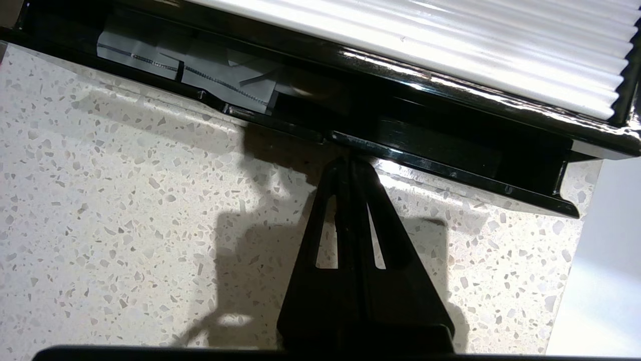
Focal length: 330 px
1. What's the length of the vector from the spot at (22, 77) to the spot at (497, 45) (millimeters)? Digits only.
230
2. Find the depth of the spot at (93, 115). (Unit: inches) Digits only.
6.8
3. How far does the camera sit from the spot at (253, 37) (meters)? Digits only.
0.094
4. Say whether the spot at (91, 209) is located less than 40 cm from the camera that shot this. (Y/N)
Y.
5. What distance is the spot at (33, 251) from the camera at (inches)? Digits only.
6.8
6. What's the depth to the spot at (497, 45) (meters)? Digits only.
0.094
